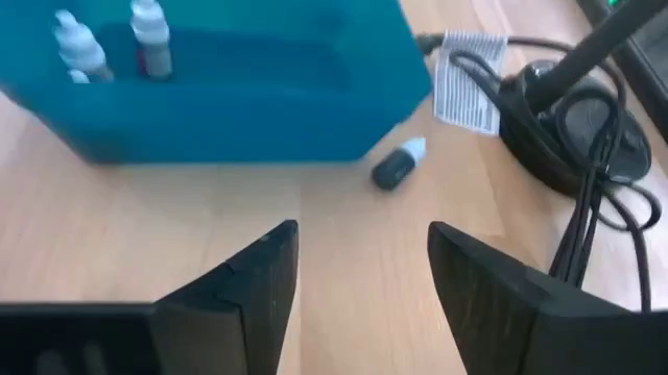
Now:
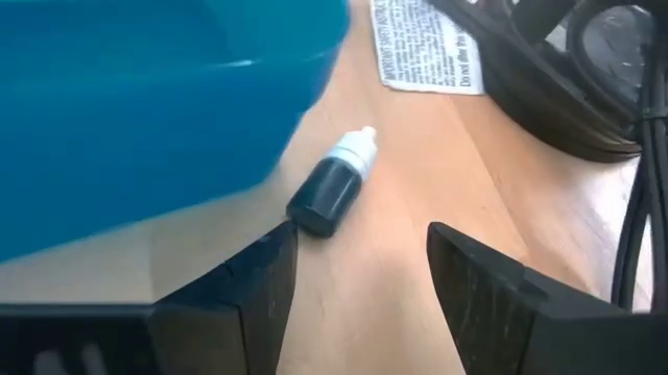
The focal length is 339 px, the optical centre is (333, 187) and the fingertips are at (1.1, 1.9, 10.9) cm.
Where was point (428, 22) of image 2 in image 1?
[470, 86]
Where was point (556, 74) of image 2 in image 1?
[546, 134]
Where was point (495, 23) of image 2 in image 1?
[513, 96]
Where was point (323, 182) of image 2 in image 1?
[393, 161]
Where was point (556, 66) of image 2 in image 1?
[547, 129]
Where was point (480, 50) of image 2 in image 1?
[500, 110]
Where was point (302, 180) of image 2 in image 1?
[379, 160]
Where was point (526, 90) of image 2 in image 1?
[525, 140]
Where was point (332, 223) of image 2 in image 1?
[394, 184]
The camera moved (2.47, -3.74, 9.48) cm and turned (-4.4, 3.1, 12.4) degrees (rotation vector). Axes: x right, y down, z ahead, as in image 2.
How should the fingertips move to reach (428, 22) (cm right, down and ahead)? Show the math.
Match in image 1: (470, 86)
Lens distortion: small, but the point shifts too little to triangulate reliably
Depth ≈ 17.8 cm
Right of the camera = (x − centre x) × depth / focal length = (428 − 333) × 17.8 / 339 = 5.0 cm
Down from the camera = (y − centre y) × depth / focal length = (22 − 187) × 17.8 / 339 = -8.7 cm
From the fingertips = (right, down, depth) − fingertips = (5.0, -8.7, 17.8) − (1.1, 1.9, 10.9) = (3.9, -10.6, 6.9) cm
Would closing now pinch that exact spot? no
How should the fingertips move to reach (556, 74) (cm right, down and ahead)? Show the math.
Match in image 1: (546, 134)
Lens distortion: small
With the camera's turn undone = (546, 134) rotated by (4.4, -3.1, -12.4) degrees = (507, 67)
Parallax in x = 507 − 556 = -49 px
Pixels from centre = 507 − 333 = 174 px
Depth = (focal length × move right − pixels from centre × move ahead) / parallax = (339 × 2.47 − 174 × 9.48) / (-49) = (837.33 − 1649.52) / (-49) = -812.19 / (-49) = 16.6 cm
Right of the camera ≈ 11.1 cm
Down from the camera ≈ -5.6 cm
From the fingertips = (right, down, depth) − fingertips = (11.1, -5.6, 16.6) − (1.1, 1.9, 10.9) = (10.0, -7.5, 5.7) cm
Would closing now pinch that exact spot? no
